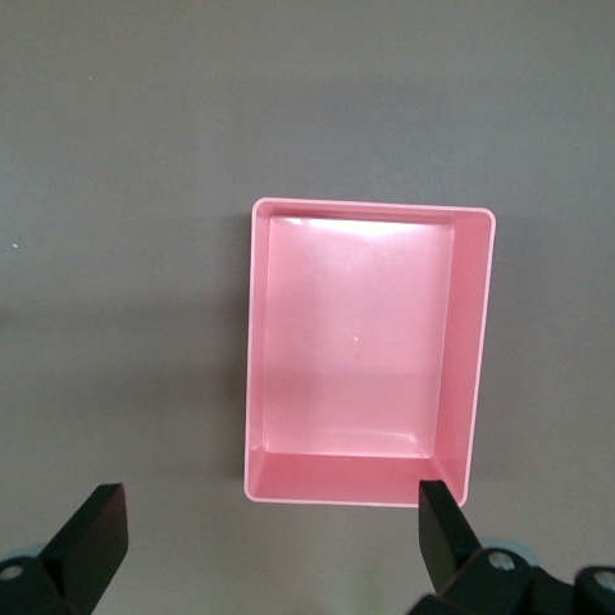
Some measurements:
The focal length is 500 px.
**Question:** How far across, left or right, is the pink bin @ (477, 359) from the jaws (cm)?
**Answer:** 19.2 cm to the right

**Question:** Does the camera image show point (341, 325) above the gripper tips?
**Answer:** Yes

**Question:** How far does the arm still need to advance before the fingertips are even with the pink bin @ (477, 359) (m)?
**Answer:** Roughly 0.347 m

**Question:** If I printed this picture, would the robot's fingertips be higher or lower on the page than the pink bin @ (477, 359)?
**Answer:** Lower

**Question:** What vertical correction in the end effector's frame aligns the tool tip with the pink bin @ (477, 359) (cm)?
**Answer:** 3.2 cm down

